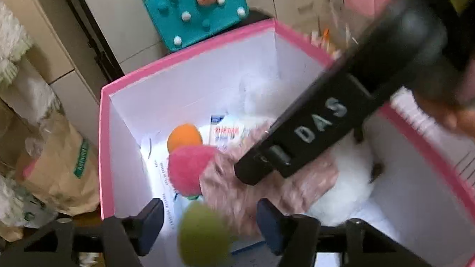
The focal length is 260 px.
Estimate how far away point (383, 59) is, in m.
0.06
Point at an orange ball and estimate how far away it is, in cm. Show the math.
Location: (184, 135)
Edge pixels: (167, 141), (199, 132)
Size in pixels = √((199 − 167)² + (141 − 132)²) = 33 px
Actual size ≈ 3.7 cm
Depth = focal length × actual size ÷ size in pixels = 260 × 3.7 ÷ 33 = 29.2 cm
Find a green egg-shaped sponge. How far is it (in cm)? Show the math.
Location: (203, 236)
Edge pixels: (178, 232), (231, 238)
Size in pixels = √((231 − 178)² + (238 − 232)²) = 53 px
Actual size ≈ 4.0 cm
Depth = focal length × actual size ÷ size in pixels = 260 × 4.0 ÷ 53 = 19.6 cm
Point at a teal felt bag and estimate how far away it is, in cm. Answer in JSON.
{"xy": [190, 6], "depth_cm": 68.1}
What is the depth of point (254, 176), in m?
0.15
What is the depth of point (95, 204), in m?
0.92
